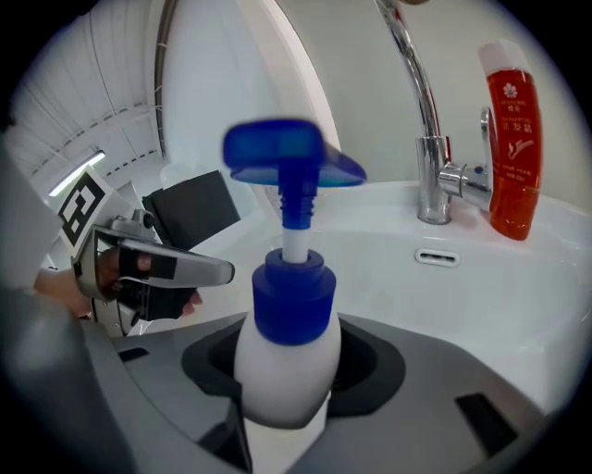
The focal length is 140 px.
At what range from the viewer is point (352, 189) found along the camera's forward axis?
0.255 meters

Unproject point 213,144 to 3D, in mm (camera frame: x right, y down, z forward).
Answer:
(-431, -498, 588)

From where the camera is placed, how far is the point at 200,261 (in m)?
0.099

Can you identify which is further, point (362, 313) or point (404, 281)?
point (362, 313)

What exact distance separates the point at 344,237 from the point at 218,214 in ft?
2.198

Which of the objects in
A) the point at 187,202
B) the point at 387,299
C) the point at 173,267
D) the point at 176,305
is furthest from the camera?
the point at 187,202

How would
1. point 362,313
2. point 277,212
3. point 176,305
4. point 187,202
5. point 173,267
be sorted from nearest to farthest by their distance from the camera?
point 173,267
point 176,305
point 362,313
point 277,212
point 187,202

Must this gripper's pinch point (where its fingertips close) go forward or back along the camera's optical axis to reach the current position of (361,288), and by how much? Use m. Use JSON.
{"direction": "forward", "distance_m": 0.112}

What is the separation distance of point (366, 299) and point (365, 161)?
35.3 cm

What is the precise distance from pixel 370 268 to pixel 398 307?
80 mm

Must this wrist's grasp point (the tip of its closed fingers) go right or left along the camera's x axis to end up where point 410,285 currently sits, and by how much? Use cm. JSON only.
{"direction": "right", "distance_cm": 16.7}

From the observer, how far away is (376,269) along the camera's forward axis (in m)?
0.189

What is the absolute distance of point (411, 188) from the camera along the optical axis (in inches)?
7.13

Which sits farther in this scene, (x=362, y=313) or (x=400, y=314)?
(x=362, y=313)

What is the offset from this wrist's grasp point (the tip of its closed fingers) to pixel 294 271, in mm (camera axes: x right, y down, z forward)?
(7, -41, -53)

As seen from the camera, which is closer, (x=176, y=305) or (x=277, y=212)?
(x=176, y=305)

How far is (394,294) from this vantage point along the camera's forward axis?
179 mm

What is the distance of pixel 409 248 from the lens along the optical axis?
148 millimetres

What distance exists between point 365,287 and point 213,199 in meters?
0.738

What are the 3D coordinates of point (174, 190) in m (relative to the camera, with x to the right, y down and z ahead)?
(-0.556, -0.228, 0.503)

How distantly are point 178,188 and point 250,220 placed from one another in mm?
433

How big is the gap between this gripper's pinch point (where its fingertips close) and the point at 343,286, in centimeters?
16.9

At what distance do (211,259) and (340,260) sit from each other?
193 millimetres

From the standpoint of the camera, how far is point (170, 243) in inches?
20.85

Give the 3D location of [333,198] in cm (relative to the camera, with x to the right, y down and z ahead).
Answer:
(8.2, -9.0, 29.1)

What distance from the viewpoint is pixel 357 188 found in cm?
24.9

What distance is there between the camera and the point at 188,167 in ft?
2.968
